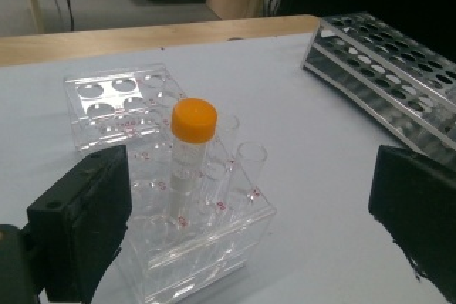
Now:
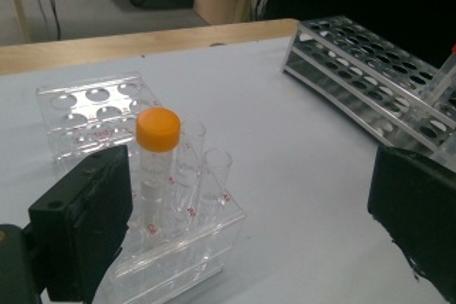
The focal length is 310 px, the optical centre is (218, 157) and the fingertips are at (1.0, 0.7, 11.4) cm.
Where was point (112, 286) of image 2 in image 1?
[137, 278]
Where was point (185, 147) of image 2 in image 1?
[214, 140]
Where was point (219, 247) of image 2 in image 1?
[244, 243]
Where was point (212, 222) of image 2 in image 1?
[241, 217]
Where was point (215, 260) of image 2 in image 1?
[238, 256]
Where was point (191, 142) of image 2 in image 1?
[220, 136]
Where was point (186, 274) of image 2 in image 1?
[211, 269]
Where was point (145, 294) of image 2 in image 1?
[171, 287]
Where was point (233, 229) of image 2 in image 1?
[261, 225]
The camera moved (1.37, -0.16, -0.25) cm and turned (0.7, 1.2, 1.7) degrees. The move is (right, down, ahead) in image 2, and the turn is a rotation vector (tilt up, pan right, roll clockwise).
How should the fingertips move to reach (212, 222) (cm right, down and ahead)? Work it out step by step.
Same point in image 1: (241, 217)
Lens distortion: small
Without the rotation = (241, 217) rotated by (-0.7, -1.2, -1.7) degrees = (236, 220)
Parallax in x = 236 - 212 = 24 px
Pixels from centre = 236 - 218 = 18 px
Depth = (focal length * move right - pixels from centre * move ahead) / parallax = (310 * 1.37 - 18 * (-0.25)) / 24 = (424.7 - (-4.5)) / 24 = 429.2 / 24 = 17.9 cm
Right of the camera = (x - centre x) * depth / focal length = (212 - 218) * 17.9 / 310 = -0.3 cm
Down from the camera = (y - centre y) * depth / focal length = (222 - 157) * 17.9 / 310 = 3.8 cm
Offset = (right, down, depth) - fingertips = (-0.3, 3.8, 17.9) - (1.0, 0.7, 11.4) = (-1.3, 3.1, 6.5) cm
Between the fingers? no
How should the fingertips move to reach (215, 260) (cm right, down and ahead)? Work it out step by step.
Same point in image 1: (238, 256)
Lens distortion: small
Without the rotation = (238, 256) rotated by (-0.7, -1.2, -1.7) degrees = (235, 260)
Parallax in x = 235 - 215 = 20 px
Pixels from centre = 235 - 218 = 17 px
Depth = (focal length * move right - pixels from centre * move ahead) / parallax = (310 * 1.37 - 17 * (-0.25)) / 20 = (424.7 - (-4.25)) / 20 = 428.95 / 20 = 21.4 cm
Right of the camera = (x - centre x) * depth / focal length = (215 - 218) * 21.4 / 310 = -0.2 cm
Down from the camera = (y - centre y) * depth / focal length = (260 - 157) * 21.4 / 310 = 7.1 cm
Offset = (right, down, depth) - fingertips = (-0.2, 7.1, 21.4) - (1.0, 0.7, 11.4) = (-1.2, 6.4, 10.0) cm
Between the fingers? no
